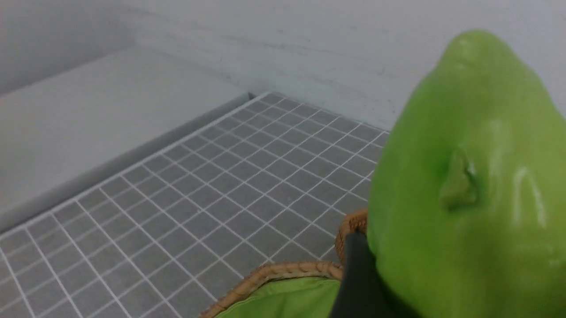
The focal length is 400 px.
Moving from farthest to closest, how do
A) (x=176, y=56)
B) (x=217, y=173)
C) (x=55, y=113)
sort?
(x=176, y=56), (x=55, y=113), (x=217, y=173)

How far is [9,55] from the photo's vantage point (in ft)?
3.33

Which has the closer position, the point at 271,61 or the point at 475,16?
the point at 475,16

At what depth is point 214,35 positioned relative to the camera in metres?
0.89

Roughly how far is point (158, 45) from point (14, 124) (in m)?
0.41

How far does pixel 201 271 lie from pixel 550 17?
48.0 cm

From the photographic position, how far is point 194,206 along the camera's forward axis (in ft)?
1.88

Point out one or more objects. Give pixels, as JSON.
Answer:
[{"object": "gourd", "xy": [468, 199]}]

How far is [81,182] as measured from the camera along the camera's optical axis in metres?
0.65

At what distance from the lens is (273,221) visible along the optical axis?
0.53 m

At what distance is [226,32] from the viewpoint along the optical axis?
2.780ft

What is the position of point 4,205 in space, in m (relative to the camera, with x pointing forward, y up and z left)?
(0.601, -0.058, 0.429)

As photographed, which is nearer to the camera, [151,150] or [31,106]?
[151,150]

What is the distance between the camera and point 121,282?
477 millimetres

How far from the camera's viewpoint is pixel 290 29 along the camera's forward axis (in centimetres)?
71.4

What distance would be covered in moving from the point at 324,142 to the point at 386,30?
19.7 cm

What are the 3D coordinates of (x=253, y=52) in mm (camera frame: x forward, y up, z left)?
(821, 233, 78)

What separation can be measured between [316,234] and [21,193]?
1.527 ft
